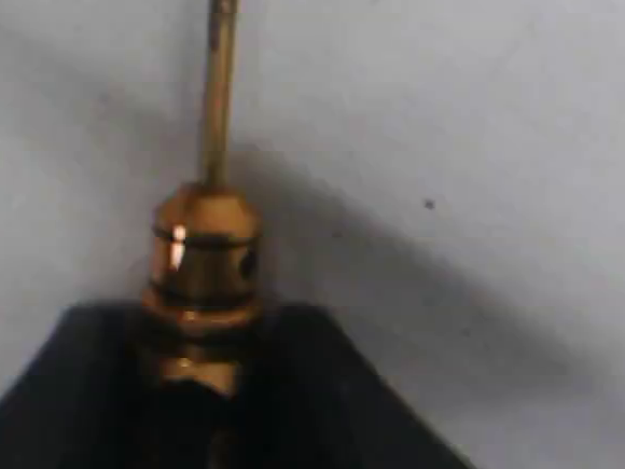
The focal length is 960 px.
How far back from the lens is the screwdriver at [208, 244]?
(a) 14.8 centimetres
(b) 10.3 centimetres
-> b
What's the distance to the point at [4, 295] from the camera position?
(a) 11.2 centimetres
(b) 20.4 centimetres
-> a
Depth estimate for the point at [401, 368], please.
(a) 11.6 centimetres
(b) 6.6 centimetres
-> a
